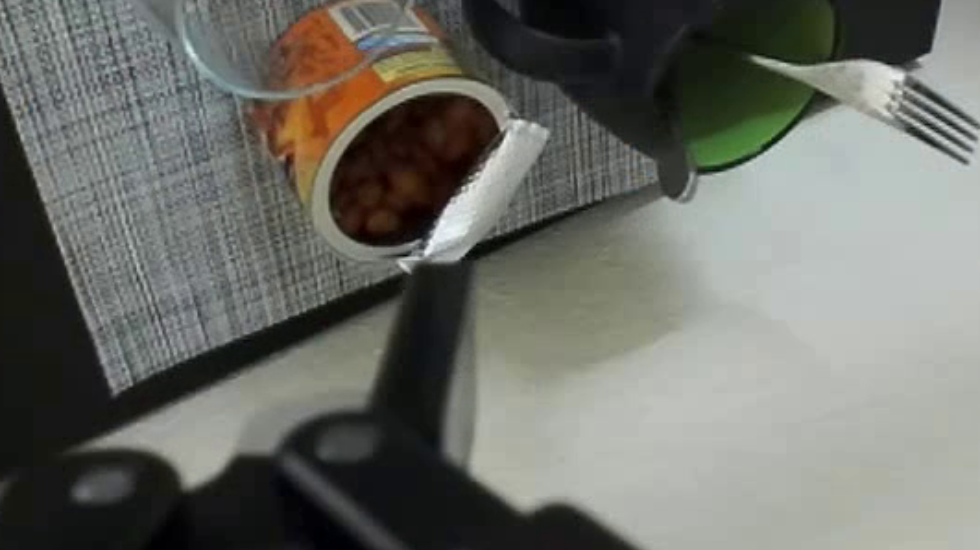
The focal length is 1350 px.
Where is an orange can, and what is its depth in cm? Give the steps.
Position in the image: (381, 141)
Endpoints: (286, 33), (446, 202)
Size in pixels = sqrt((446 - 286)**2 + (202 - 33)**2) = 233 px
True size ~ 9.0 cm
Distance = focal length * true size / size in pixels = 1350 * 9.0 / 233 = 52.1 cm
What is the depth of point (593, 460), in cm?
57.4
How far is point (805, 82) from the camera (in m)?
0.51
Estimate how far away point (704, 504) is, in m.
0.56
